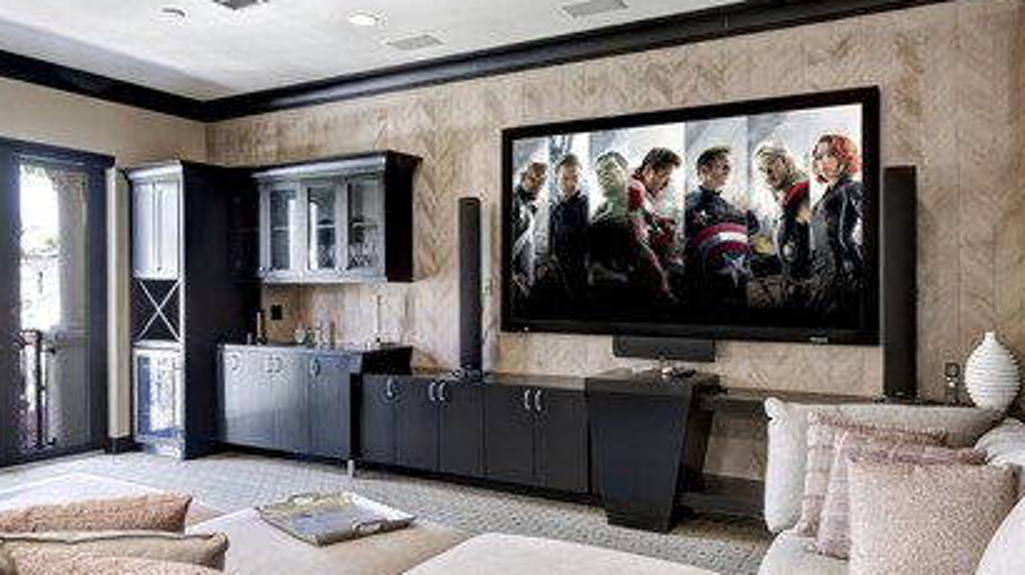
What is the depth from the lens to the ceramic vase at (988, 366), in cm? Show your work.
Edge pixels: (991, 330), (991, 410)
Physical span parallel to the image plane ≈ 36.4 cm
Span in the image = 410 - 330 = 80 px
Focal length ≈ 820 px
Depth = focal length × physical span / span in the image = 820 × 36.4 / 80 = 373.1 cm
